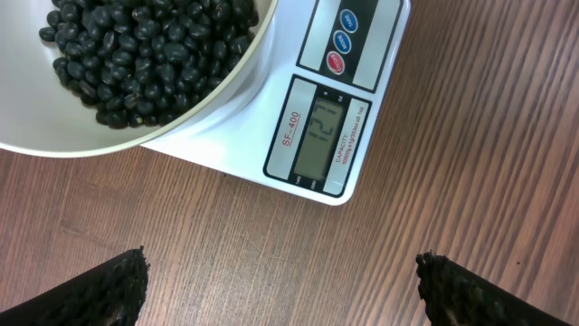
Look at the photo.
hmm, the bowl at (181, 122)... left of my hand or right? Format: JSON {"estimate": "left"}
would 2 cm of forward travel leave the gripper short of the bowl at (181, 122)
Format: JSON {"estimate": true}
